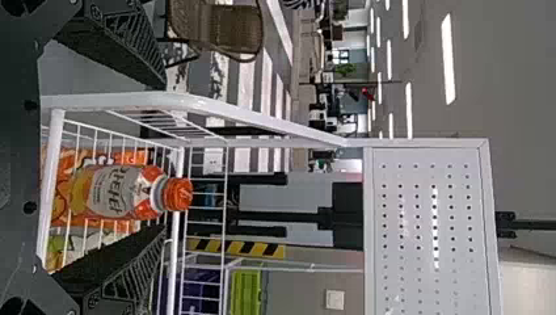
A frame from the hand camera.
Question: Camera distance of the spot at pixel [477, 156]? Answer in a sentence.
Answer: The range from the camera to the spot at pixel [477, 156] is 48.1 centimetres.

